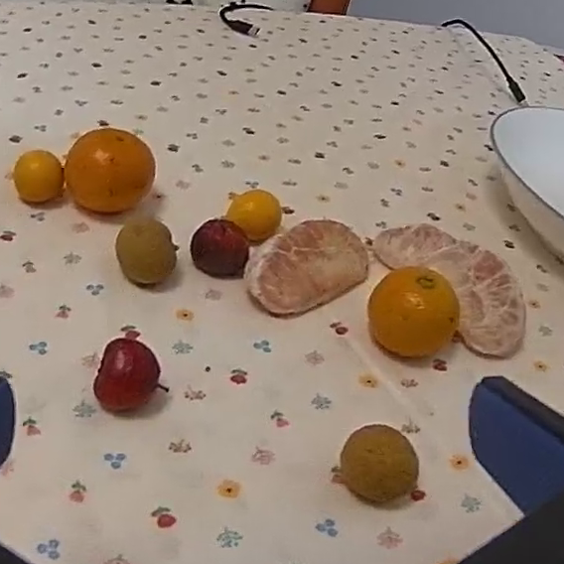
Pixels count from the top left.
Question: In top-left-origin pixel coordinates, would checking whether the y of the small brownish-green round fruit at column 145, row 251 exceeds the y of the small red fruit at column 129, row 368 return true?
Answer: no

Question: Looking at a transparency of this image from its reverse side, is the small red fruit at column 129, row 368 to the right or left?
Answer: right

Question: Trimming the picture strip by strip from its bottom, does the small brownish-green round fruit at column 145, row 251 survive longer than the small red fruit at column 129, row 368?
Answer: yes

